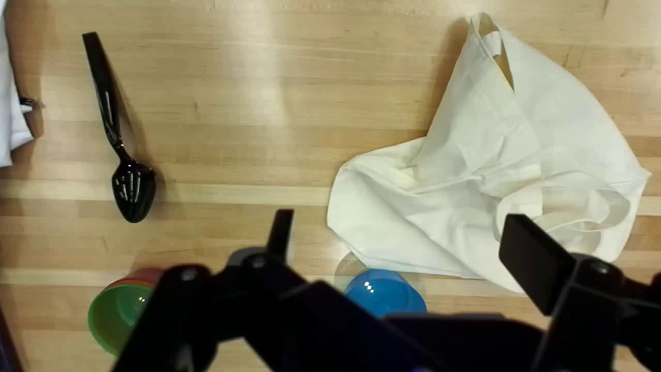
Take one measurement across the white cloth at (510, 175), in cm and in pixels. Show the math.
Actual size ≈ 29.1 cm
Edge pixels: (426, 272), (586, 89)
Size in pixels = √((586 - 426)² + (272 - 89)²) = 243 px
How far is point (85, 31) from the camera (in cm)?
43.7
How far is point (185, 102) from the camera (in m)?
0.46
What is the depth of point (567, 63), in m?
0.45
